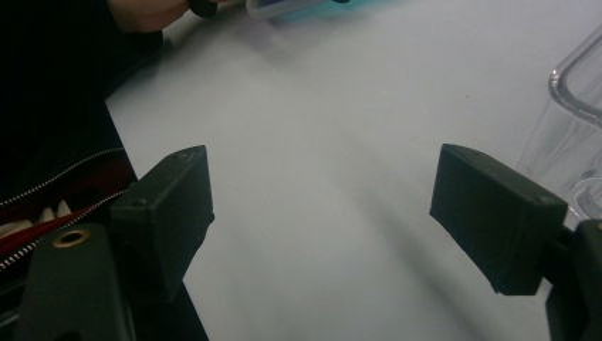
How far apart are the spot at pixel (x=344, y=259) and the spot at pixel (x=379, y=97) in real space, point to point? Approximately 9.7 centimetres.
The spot at pixel (x=379, y=97) and the spot at pixel (x=344, y=259): which of them is farther from the lens? The spot at pixel (x=379, y=97).
Along the viewing direction, how far away is the spot at pixel (x=477, y=110)? Approximately 15.9 centimetres.
